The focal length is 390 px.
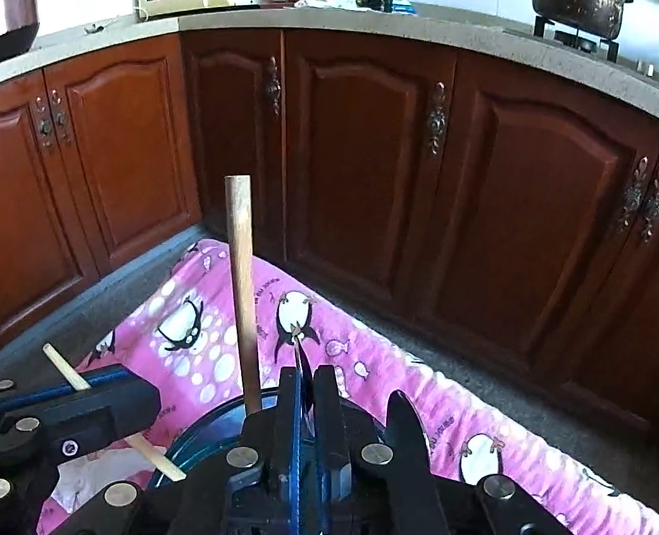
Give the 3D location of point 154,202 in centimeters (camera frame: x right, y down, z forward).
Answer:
(-54.6, -21.0, 112.8)

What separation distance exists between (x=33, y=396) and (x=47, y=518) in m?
0.21

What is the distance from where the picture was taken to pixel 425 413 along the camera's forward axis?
25.5 centimetres

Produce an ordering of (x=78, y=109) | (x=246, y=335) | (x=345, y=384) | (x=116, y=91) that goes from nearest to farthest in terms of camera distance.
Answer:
1. (x=246, y=335)
2. (x=345, y=384)
3. (x=78, y=109)
4. (x=116, y=91)

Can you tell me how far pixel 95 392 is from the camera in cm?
9.6

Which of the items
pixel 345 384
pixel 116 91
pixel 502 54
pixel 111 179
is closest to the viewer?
pixel 345 384

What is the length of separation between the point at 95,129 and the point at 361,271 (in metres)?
0.81

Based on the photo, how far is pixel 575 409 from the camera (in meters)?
0.80

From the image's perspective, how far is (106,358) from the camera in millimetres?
337

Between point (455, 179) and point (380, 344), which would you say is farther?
point (455, 179)

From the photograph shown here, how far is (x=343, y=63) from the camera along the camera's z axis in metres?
0.73

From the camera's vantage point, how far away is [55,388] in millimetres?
94

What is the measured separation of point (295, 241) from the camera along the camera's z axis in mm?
1107

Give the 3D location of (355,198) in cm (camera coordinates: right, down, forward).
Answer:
(6.2, -16.1, 90.7)

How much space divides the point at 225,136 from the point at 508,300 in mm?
854

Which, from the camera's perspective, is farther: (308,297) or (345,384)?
(308,297)

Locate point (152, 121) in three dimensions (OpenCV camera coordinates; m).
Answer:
(-0.502, -0.428, 0.991)

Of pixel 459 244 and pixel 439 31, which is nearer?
pixel 439 31

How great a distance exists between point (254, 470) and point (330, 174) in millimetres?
880

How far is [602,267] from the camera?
24.38 inches

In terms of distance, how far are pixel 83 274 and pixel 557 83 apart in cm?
125.6

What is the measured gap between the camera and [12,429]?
0.222 feet

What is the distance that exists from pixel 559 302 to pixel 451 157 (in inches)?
14.69
